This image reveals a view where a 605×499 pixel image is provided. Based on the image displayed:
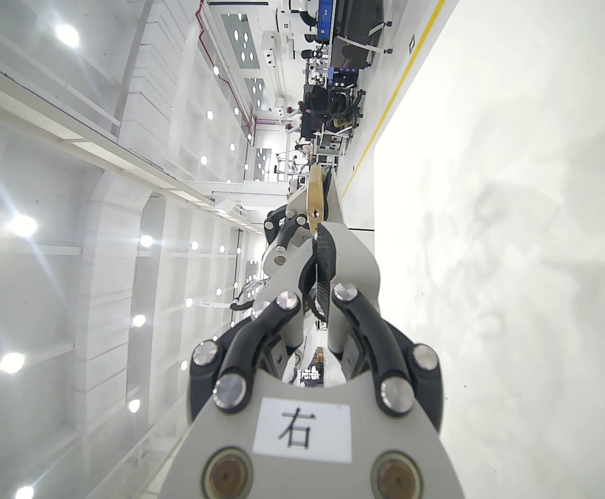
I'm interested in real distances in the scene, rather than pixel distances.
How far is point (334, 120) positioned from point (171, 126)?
3.27m

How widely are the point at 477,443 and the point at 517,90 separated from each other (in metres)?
0.32

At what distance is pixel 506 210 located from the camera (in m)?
0.18

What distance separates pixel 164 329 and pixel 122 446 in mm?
2022

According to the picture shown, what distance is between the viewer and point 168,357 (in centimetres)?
445.5

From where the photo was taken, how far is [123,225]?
362.1cm

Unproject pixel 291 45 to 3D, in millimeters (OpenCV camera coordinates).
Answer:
(-211, -3140, 3617)

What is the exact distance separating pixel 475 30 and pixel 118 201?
4634 mm

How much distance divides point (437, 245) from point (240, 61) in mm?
8132

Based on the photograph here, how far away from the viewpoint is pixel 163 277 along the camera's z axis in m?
4.48

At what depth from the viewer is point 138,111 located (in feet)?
12.16

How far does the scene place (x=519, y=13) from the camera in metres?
0.15

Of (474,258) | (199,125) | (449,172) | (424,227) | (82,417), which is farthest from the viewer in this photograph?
(199,125)

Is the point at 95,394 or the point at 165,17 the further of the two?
the point at 165,17

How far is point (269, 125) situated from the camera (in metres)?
6.66

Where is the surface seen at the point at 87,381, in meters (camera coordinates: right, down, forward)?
(-3.184, 2.162, 2.933)

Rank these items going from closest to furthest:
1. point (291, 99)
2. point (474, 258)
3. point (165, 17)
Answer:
point (474, 258)
point (165, 17)
point (291, 99)

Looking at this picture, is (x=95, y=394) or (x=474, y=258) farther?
(x=95, y=394)

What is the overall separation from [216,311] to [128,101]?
5097 millimetres

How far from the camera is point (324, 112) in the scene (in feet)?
13.43

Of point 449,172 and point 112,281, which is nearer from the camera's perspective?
point 449,172

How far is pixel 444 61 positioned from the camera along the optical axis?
0.27 m

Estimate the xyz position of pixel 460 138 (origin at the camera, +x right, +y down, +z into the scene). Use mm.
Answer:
(172, -106, 242)
